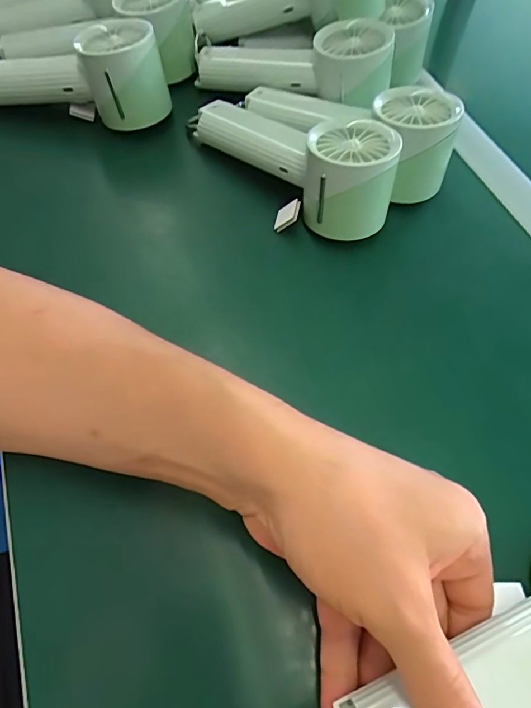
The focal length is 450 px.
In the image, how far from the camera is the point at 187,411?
0.187 meters

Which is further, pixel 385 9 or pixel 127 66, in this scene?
pixel 385 9

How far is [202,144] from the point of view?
1.249 ft

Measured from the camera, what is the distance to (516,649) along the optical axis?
0.584 feet

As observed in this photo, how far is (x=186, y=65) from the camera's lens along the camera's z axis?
403mm

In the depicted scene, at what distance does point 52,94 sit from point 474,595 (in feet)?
1.512

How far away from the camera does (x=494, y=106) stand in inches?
46.02

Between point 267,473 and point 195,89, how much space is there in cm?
37.7

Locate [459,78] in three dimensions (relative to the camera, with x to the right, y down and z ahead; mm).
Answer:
(451, -640, 1039)

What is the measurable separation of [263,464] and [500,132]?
1405mm

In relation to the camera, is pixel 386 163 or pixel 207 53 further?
pixel 207 53

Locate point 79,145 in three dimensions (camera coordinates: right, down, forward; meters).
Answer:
(-0.172, -0.193, 0.413)

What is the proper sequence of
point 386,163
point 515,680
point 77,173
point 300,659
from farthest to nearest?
point 77,173, point 386,163, point 300,659, point 515,680

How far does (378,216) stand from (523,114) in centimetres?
121.2

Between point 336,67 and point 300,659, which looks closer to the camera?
point 300,659

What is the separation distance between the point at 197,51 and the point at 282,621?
43.3 cm

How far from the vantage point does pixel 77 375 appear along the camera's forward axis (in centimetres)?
19.5

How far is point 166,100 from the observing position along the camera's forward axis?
42.3 centimetres

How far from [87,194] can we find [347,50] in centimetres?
28.3

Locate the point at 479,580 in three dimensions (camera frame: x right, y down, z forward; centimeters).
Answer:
(9.1, 9.6, 19.1)

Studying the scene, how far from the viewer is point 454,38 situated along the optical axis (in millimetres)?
950

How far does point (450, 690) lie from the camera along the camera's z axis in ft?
0.508

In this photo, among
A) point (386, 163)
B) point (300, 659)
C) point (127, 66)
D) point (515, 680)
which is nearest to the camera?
point (515, 680)
